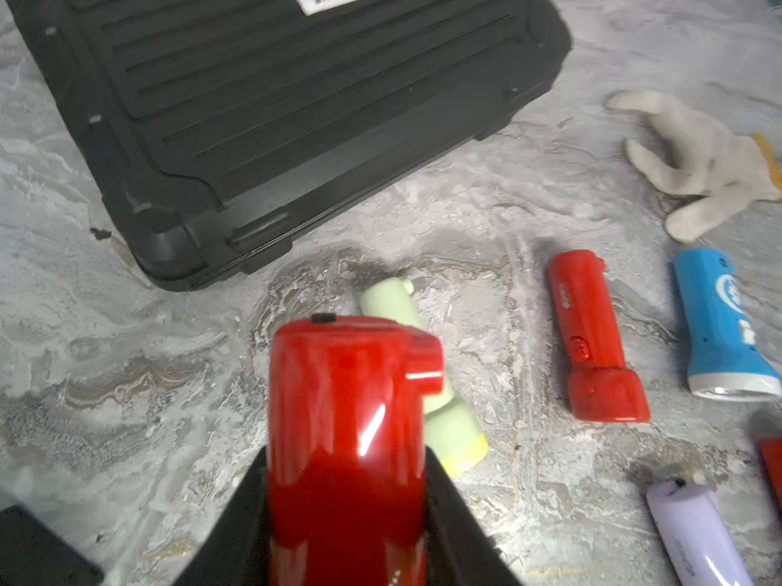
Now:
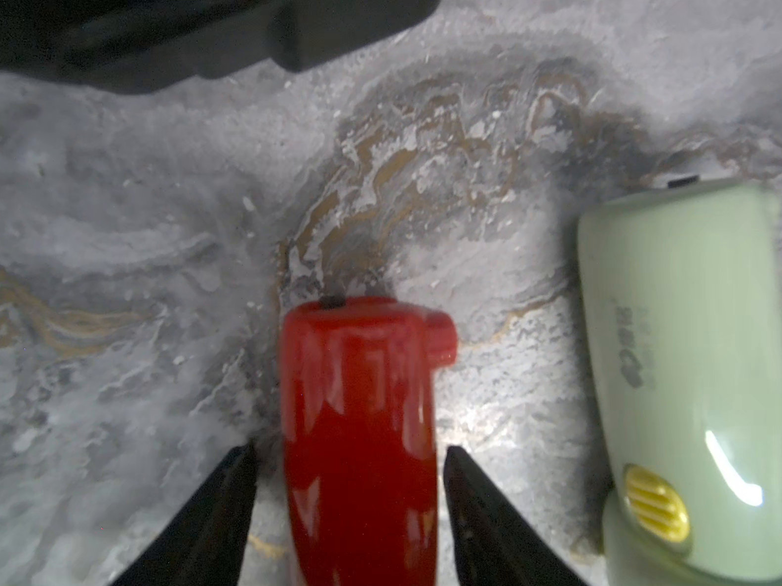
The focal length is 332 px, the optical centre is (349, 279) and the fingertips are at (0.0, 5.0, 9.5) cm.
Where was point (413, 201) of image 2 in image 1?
[300, 306]
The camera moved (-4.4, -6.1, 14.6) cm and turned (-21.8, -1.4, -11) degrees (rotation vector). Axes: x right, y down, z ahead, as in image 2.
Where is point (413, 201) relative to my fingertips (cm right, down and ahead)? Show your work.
Match in image 1: (300, 306)
Lens distortion: small
With the camera's turn undone = (300, 306) rotated by (21.8, 1.4, 11) degrees = (314, 168)
Parallax in x = 314 - 413 = -99 px
Pixels from centre = 314 - 349 = -35 px
Depth = (focal length * move right - pixels from centre * move ahead) / parallax = (332 * (-4.4) - (-35) * 14.6) / (-99) = (-1460.8 - (-511)) / (-99) = -949.8 / (-99) = 9.6 cm
Right of the camera ≈ 1.9 cm
Down from the camera ≈ -2.1 cm
Offset = (right, down, depth) - fingertips = (1.9, -2.1, 9.6) - (0.0, 5.0, 9.5) = (1.9, -7.1, 0.1) cm
Between the fingers? no
